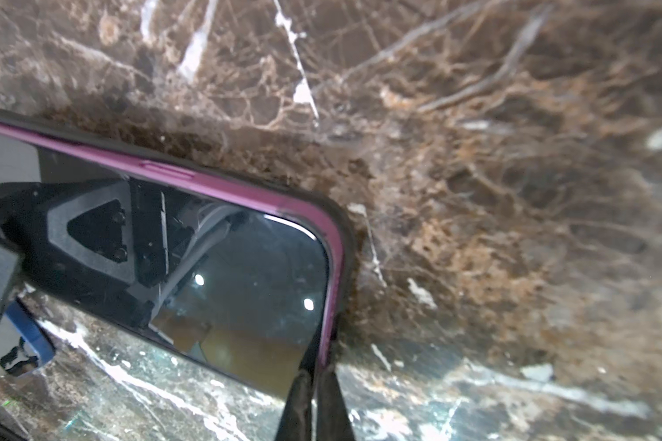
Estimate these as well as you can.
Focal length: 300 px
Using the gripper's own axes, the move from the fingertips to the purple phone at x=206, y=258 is 0.031m to the left, 0.037m up and 0.014m forward.
